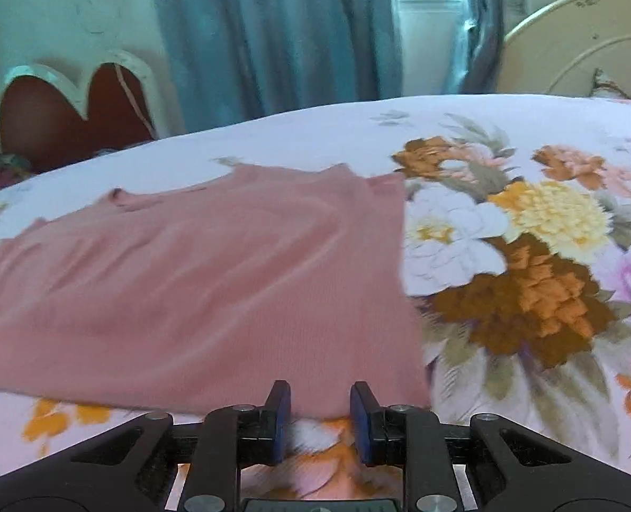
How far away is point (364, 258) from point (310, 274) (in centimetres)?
3.9

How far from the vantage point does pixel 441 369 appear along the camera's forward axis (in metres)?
0.191

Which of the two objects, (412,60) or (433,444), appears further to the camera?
(412,60)

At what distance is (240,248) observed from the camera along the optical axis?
307 millimetres

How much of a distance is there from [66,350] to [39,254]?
0.203 m

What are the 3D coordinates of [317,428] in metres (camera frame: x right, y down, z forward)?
(0.001, 0.080, 0.170)

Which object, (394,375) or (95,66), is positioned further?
(95,66)

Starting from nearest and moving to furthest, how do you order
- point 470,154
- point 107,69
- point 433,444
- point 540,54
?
1. point 433,444
2. point 470,154
3. point 540,54
4. point 107,69

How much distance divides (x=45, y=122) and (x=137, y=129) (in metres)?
0.535

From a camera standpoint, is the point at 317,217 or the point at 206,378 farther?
the point at 317,217

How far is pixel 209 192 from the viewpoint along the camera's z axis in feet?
1.351

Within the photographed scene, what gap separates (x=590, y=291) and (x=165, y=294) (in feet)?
1.000

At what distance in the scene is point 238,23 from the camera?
1.227 m

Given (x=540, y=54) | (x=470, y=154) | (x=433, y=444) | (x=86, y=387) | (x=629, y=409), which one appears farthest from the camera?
(x=540, y=54)

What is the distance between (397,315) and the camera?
0.730 feet

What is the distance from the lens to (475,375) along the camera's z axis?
184 millimetres

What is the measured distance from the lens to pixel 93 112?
1455mm

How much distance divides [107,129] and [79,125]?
0.526 ft

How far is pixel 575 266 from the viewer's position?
0.245m

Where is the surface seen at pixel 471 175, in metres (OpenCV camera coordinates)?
(0.161, -0.087, 0.379)

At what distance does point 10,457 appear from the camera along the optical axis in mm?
167

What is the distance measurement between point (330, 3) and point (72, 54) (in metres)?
1.156

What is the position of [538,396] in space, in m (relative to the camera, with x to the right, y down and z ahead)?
(0.112, 0.068, 0.164)
